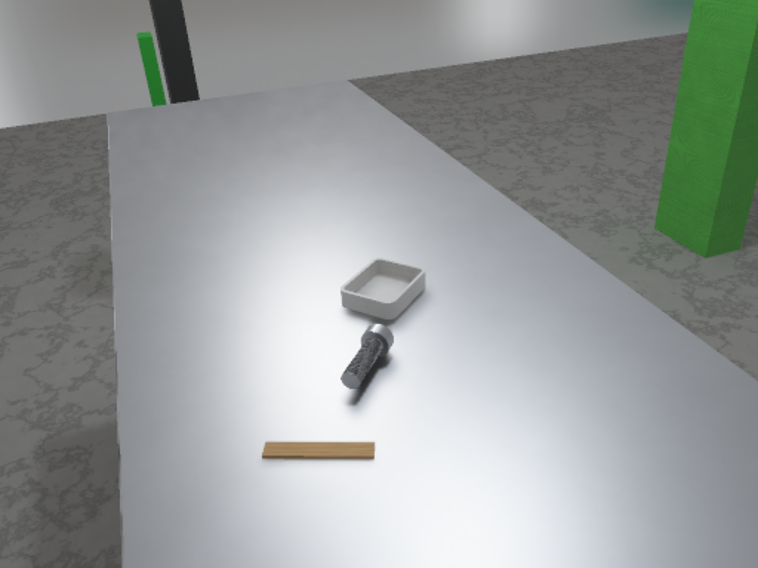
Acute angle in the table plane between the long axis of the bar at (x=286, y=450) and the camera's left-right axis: 3°
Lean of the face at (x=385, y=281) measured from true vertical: 89°
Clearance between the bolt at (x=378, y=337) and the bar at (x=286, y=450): 65 mm
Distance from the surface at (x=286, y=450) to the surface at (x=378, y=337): 153 mm
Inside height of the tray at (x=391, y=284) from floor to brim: 17 mm
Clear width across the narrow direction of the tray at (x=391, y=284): 63 mm
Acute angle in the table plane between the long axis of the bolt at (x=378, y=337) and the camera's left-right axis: 68°
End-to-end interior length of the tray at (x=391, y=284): 79 mm
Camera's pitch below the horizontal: 31°
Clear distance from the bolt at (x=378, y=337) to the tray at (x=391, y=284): 51 mm
